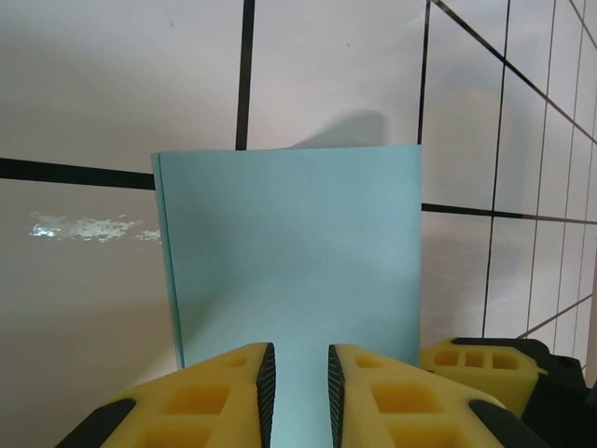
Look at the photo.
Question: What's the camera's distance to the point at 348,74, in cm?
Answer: 13.8 cm

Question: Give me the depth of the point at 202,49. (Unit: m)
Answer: 0.099 m

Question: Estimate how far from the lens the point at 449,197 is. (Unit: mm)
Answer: 200 mm

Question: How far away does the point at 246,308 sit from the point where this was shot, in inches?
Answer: 4.5 in

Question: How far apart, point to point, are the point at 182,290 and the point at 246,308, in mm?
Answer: 23 mm

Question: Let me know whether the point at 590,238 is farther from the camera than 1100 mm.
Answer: No

